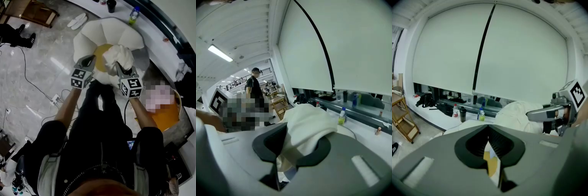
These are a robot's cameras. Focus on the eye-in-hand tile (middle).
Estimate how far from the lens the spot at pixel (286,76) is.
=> 2.09 m
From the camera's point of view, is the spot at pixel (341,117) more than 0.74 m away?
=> No
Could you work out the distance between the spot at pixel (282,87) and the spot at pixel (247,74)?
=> 6.12 m
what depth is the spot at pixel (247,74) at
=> 5.51 m
